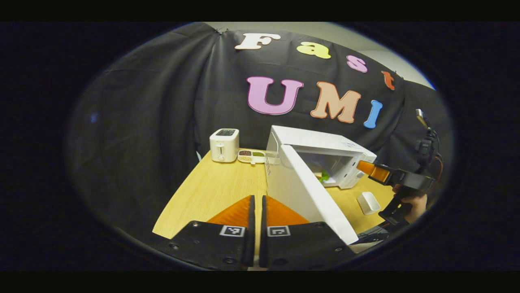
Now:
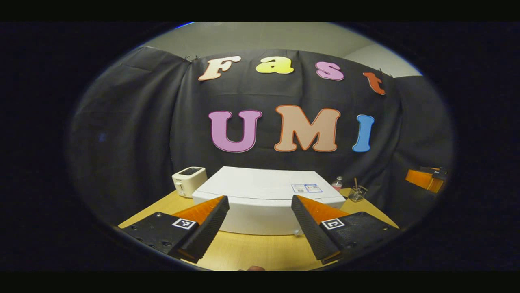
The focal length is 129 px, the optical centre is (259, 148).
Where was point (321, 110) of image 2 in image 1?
[348, 91]
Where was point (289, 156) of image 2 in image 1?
[319, 122]
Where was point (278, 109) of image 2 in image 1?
[319, 83]
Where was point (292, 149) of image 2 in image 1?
[323, 117]
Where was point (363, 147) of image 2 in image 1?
[371, 125]
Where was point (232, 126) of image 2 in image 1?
[273, 91]
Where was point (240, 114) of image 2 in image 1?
[283, 82]
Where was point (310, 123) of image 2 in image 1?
[339, 98]
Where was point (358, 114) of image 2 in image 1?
[372, 100]
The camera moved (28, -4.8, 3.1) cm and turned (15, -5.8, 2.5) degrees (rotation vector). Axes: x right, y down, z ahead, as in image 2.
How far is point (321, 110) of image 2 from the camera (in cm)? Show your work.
Same point in image 1: (348, 91)
Lens distortion: too large to triangulate
Estimated depth ≈ 62.4 cm
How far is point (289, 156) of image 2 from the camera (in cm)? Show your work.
Same point in image 1: (319, 122)
Lens distortion: too large to triangulate
Estimated depth ≈ 68.1 cm
